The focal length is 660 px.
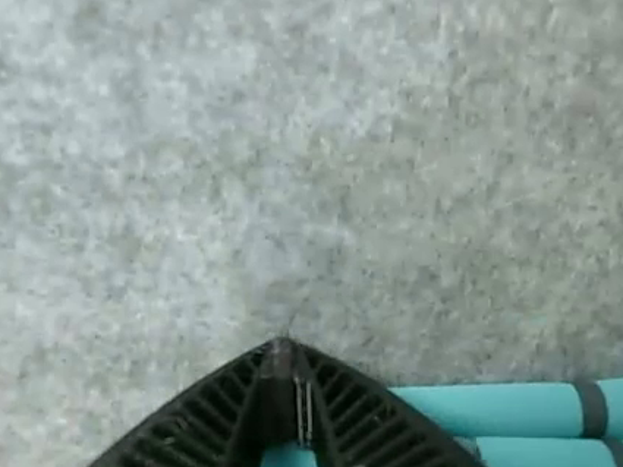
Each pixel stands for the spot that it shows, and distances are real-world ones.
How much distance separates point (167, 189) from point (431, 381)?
6.2 cm

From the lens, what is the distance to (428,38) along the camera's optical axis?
11.7 centimetres

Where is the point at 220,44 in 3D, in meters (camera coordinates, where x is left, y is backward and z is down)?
(0.016, -0.117, -0.033)

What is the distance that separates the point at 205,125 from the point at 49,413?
0.06 m

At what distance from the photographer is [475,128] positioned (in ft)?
0.39

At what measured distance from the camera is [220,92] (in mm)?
118

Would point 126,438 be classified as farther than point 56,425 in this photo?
No

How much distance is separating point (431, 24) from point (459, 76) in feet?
0.03

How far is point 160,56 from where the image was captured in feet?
0.38

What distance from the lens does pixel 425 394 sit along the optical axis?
126mm

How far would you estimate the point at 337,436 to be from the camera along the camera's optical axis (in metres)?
0.10

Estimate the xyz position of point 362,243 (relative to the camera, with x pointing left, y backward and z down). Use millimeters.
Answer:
(-9, -123, 2)

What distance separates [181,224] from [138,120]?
0.065ft

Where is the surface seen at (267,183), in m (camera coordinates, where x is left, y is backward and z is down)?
(0.008, -0.120, -0.009)

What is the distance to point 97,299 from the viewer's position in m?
0.12

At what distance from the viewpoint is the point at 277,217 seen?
0.399 feet

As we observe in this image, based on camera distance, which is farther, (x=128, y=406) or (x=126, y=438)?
(x=128, y=406)

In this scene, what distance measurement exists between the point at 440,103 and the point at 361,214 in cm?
2.4

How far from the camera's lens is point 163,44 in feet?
0.38

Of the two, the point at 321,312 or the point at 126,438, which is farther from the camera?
the point at 321,312

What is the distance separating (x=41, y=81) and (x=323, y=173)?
5.1 centimetres
